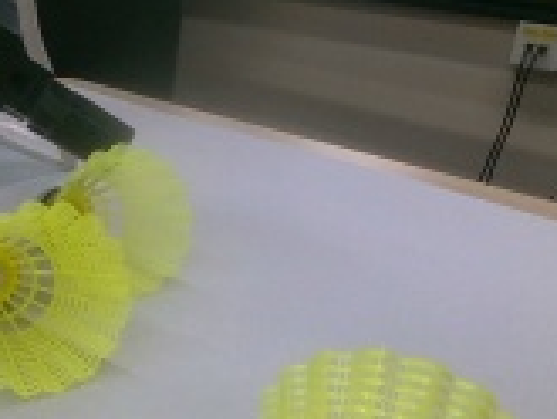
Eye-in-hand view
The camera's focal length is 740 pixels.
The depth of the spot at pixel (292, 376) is 180 millimeters.
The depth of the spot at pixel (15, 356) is 241 millimeters.
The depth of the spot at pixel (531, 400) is 277 millimeters.
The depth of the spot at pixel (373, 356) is 172 millimeters.
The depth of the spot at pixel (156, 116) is 580 millimeters.
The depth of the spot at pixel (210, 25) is 1870 millimeters.
